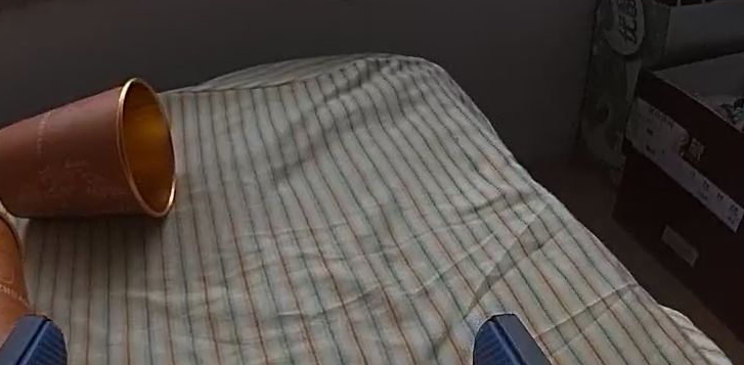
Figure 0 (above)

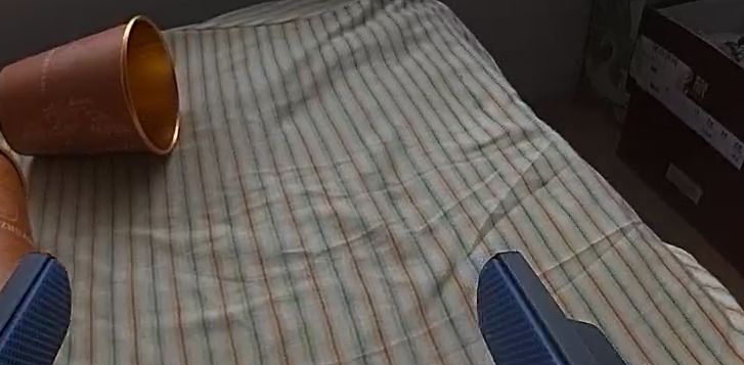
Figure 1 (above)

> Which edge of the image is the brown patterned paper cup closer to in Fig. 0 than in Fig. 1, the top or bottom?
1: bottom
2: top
1
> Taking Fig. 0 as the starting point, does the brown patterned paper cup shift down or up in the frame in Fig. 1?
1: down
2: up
2
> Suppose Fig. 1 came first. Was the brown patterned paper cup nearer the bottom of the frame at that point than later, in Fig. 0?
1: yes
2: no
2
